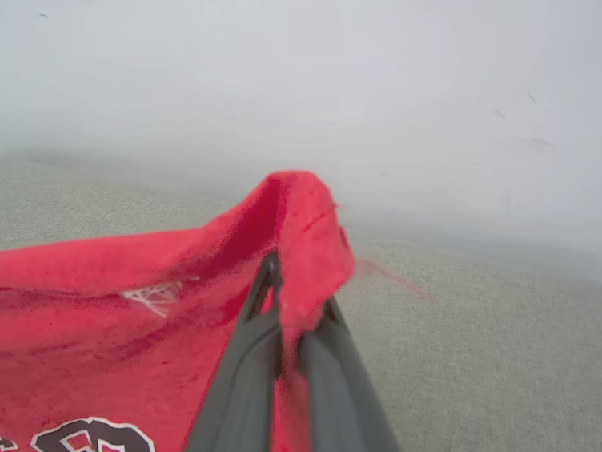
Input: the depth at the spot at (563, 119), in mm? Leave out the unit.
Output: 426
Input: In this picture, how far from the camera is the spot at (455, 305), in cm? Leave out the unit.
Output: 38.1
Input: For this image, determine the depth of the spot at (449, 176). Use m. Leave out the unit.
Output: 0.519
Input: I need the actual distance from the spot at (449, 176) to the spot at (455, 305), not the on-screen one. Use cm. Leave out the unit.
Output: 20.3
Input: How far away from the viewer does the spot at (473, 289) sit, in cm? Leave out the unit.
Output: 39.5
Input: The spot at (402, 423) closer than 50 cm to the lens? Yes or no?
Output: yes
